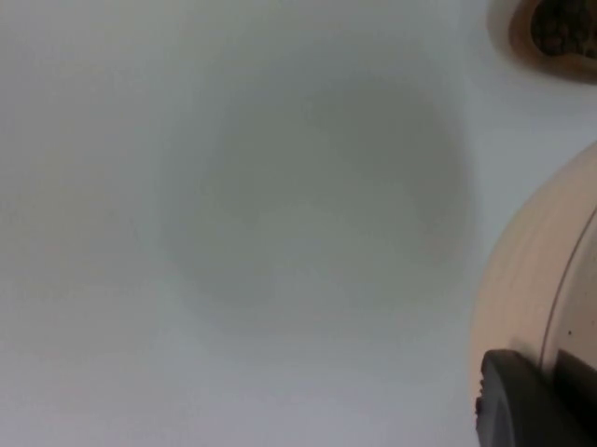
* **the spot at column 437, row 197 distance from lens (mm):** 271
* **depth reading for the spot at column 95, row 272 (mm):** 221
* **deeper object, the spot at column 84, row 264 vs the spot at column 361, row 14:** spot at column 361, row 14
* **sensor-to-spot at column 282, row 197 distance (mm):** 245
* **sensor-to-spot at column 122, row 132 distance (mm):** 222
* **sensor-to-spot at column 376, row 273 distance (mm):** 262
